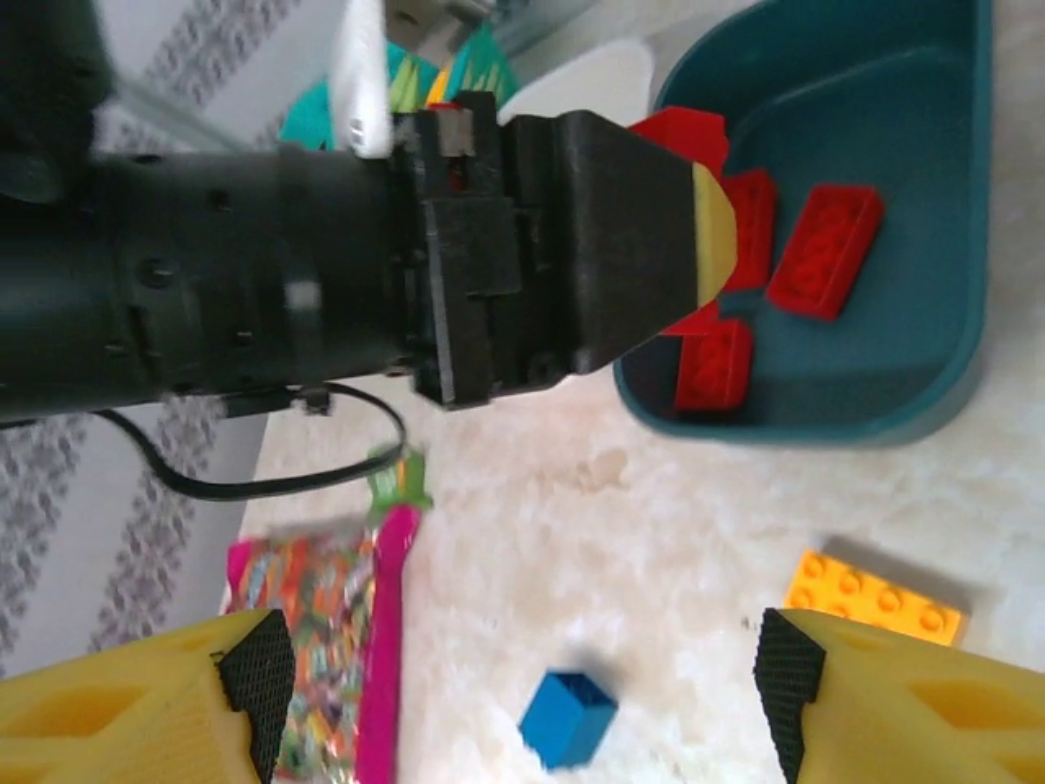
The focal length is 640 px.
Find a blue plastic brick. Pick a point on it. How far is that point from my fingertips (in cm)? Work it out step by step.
Where the fingertips would meet: pixel (527, 641), depth ≈ 9.3 cm
Blue plastic brick: pixel (572, 711), depth ≈ 33.3 cm
Ahead = object depth − fingertip depth = 33.3 − 9.3 = 24.0 cm
Right of the fingertips ≈ 2.5 cm
Down from the fingertips ≈ 12.7 cm
Straight-line distance = √(ahead² + right² + down²) = √(24.0² + 2.5² + 12.7²) = 27.3 cm
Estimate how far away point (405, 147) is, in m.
0.138
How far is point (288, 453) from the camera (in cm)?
71.6
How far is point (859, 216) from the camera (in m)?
0.310
